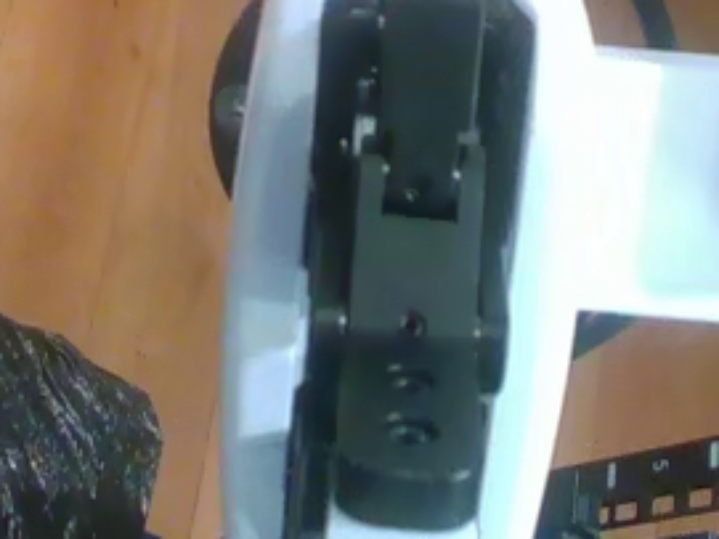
Q1. Measured from the camera, is the point at (147, 338) farther than the point at (139, 436)?
A: Yes
B: No
A1. A

Q2. the point at (59, 404) further from lens than the point at (141, 120)
A: No
B: Yes
A2. A

Q3. Give the depth of the point at (25, 399) relative to the camera.
A: 0.34 m
B: 0.63 m
A3. B

Q4. Tell me if the point at (46, 62) is beyond 0.8 m from the camera.
A: No
B: Yes
A4. B

Q5. What's the depth to the point at (83, 290)?
A: 1.96 m
B: 4.17 m
C: 0.44 m
D: 0.92 m
A5. A

Q6. In three-dimensional space, how far apart are the point at (139, 436) and the point at (46, 62)?
A: 1.41 m
B: 0.84 m
A6. A

